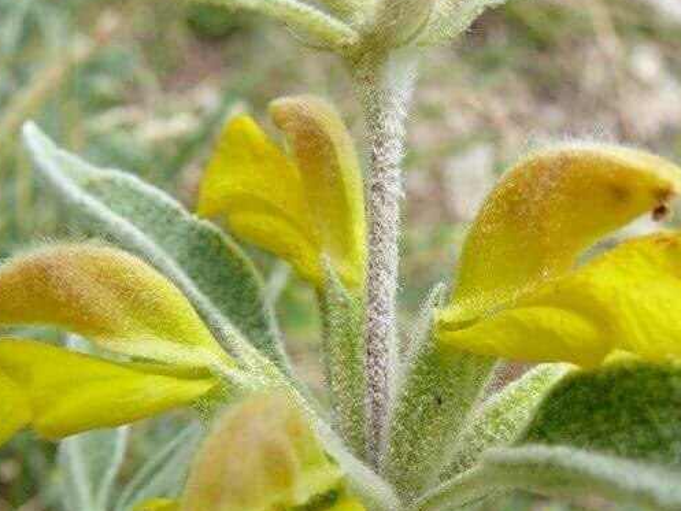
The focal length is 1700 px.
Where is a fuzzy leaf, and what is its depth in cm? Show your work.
Pixel: (166, 243)
Endpoints: (23, 128), (284, 352)
Size in pixels = √((284 - 23)² + (352 - 128)²) = 344 px
True size ≈ 3.6 cm
Depth = focal length · true size / size in pixels = 1700 · 3.6 / 344 = 17.8 cm
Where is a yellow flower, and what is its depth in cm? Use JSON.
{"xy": [613, 284], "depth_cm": 13.8}
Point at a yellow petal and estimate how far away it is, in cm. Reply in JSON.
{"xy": [639, 303], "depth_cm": 13.6}
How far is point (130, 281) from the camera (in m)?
0.155
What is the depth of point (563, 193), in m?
0.150
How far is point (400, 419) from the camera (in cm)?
15.7
